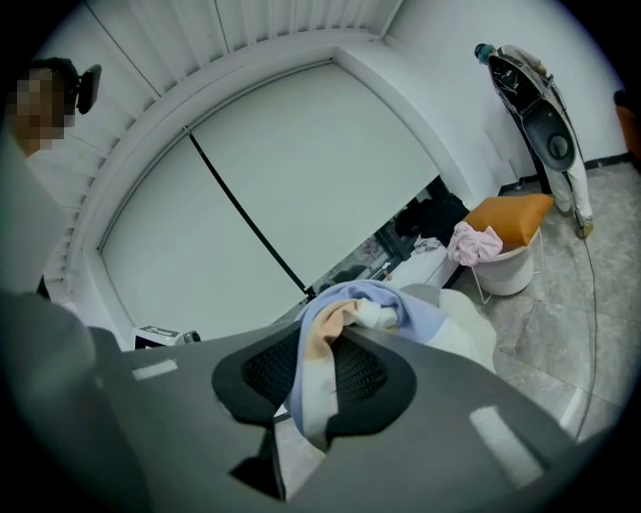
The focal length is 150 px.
For my depth test, please say which of the surface at <439, 237> and the surface at <426, 218> is the farther object.
surface at <426, 218>
Under 280 cm from the camera, the surface at <381, 151>?
yes
Taking depth into account, what's the distance between the surface at <247, 260> and the surface at <321, 176> (centimeters)? Just the number.
80.6
How far is the surface at <293, 133> from me, looking through this camera (centimeters)? Just the number.
102.9
Is the surface at <271, 128> more distant from the camera than 60 cm?
yes
From where this photo was taken, how far away is the surface at <321, 176> (centimeters)? Just the number.
106.5
